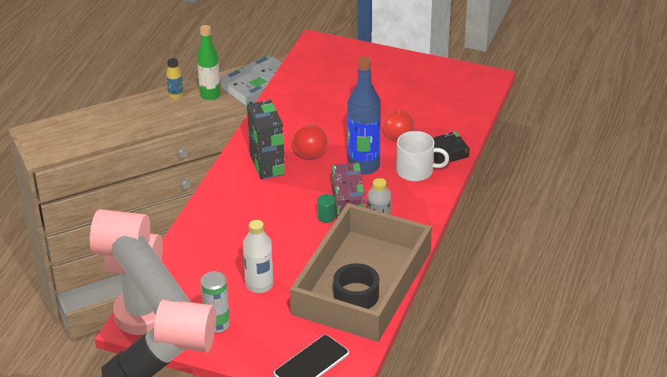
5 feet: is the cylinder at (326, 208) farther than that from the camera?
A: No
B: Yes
B
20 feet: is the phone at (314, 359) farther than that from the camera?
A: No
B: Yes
A
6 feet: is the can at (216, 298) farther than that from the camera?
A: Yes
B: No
A
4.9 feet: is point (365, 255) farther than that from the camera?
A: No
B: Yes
B
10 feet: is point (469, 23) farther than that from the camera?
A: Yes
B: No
A
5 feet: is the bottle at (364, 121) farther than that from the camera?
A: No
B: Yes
B
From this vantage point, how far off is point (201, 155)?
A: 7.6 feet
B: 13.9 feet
B
